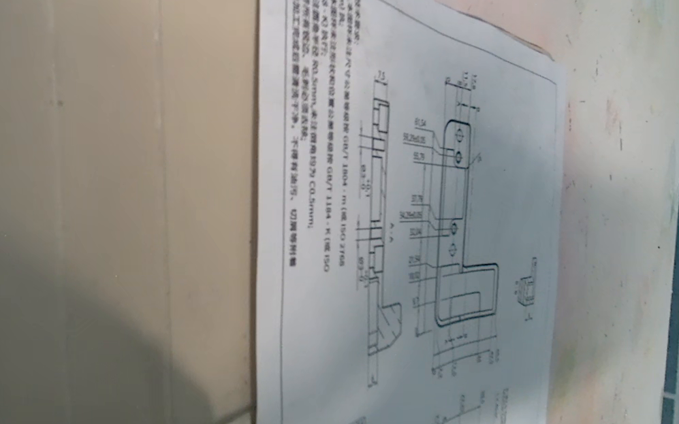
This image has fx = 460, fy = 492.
Query: The surface at column 496, row 299 to the surface at column 637, row 1, how far? I need it in centimeters. Use a full sentence.
Result: As the crow flies, the surface at column 496, row 299 to the surface at column 637, row 1 is 30 centimetres.
Query: Looking at this photo, is the surface at column 496, row 299 or the surface at column 102, row 96 farther from where the picture was taken? Use a full sentence.
Result: Between the surface at column 496, row 299 and the surface at column 102, row 96, the more distant from the lens is the surface at column 496, row 299.
Query: what depth is the surface at column 263, row 396 at
I need it in centimeters. Use a full sentence.
Result: The surface at column 263, row 396 has a depth from the camera of 11 centimetres.
Query: Could you estimate how far the surface at column 637, row 1 is from the camera? I need it in centimeters. Use a full sentence.
Result: The surface at column 637, row 1 appears at a camera distance of 41 centimetres.
Query: closest to cam between the surface at column 563, row 327 and the surface at column 48, row 343? Use a full sentence.
Result: Of the surface at column 563, row 327 and the surface at column 48, row 343, the lower depth value goes to the surface at column 48, row 343.
Query: depth of the surface at column 63, row 188
I need it in centimeters. Use a full sentence.
Result: The distance between the lens and the surface at column 63, row 188 is 7 centimetres.
Query: Estimate the real-world distance between the surface at column 63, row 188 and the surface at column 563, row 327. I need it in centimeters. Use a full sentence.
Result: The distance separating the surface at column 63, row 188 and the surface at column 563, row 327 is roughly 31 centimetres.
Query: Please estimate how far the surface at column 48, row 343 lies from the surface at column 102, row 96. I need it in centimeters. Use a full sentence.
Result: Measured point to point, the surface at column 48, row 343 and the surface at column 102, row 96 are 4 centimetres apart.
